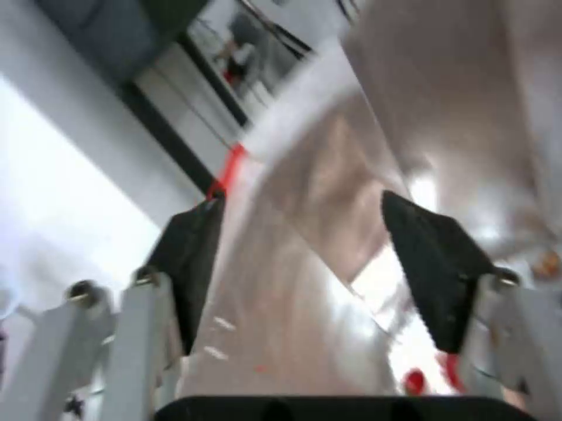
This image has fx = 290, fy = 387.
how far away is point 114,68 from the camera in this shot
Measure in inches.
around 26.5 inches
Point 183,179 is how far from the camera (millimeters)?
around 922 millimeters
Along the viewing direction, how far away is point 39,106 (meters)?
around 0.615 meters
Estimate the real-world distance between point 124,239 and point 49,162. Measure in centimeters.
around 21.8 centimeters
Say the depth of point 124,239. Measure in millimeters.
around 781 millimeters
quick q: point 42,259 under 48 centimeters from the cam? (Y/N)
N
